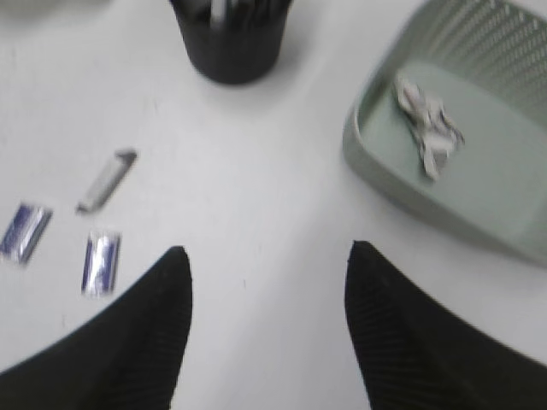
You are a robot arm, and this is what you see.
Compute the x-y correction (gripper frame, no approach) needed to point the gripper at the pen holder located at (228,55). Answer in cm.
left by 2.5 and up by 3.7
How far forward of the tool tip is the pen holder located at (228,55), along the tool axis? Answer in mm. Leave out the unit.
206
